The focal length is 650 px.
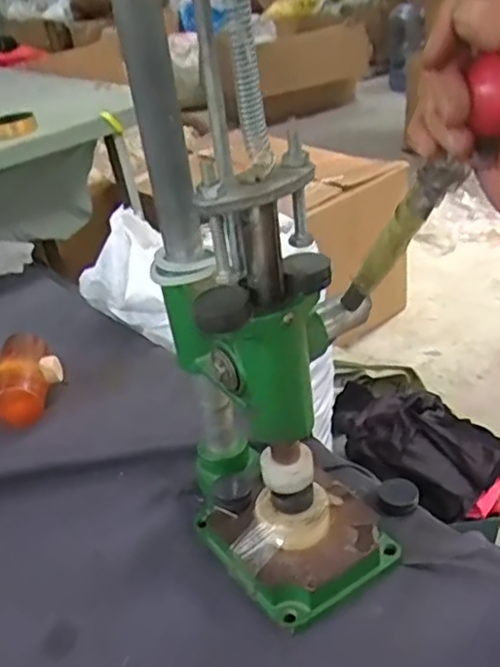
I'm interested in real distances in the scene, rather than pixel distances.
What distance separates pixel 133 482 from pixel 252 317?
279 mm

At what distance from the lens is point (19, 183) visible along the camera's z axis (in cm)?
113.7

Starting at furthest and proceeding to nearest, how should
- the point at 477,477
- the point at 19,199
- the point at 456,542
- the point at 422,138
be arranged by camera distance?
the point at 19,199 > the point at 477,477 > the point at 456,542 > the point at 422,138

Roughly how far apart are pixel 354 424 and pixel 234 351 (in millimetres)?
771

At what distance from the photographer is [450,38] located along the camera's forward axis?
310 millimetres

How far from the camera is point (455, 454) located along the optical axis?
0.98m

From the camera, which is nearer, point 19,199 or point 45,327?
point 45,327

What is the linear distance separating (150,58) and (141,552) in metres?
0.36

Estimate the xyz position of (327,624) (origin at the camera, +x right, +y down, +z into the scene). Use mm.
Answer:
(57, 211, 439)

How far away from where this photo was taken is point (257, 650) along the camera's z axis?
0.43 m

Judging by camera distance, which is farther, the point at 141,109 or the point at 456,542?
the point at 456,542

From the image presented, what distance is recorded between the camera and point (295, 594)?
1.494 feet

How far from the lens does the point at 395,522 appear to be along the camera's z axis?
0.52 metres

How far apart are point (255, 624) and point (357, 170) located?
4.499 feet

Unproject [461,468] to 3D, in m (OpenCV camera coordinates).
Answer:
(0.329, 0.211, 0.980)

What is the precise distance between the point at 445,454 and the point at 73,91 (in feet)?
2.85

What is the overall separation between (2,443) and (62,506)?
5.07 inches

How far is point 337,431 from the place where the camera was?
3.804ft

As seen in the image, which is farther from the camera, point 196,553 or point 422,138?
point 196,553

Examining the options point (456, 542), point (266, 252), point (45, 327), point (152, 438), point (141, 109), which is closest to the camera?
point (266, 252)

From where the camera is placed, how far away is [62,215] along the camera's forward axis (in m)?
1.19

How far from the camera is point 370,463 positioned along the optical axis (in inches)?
38.82

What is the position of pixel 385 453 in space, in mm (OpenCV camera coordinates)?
(211, 189, 988)
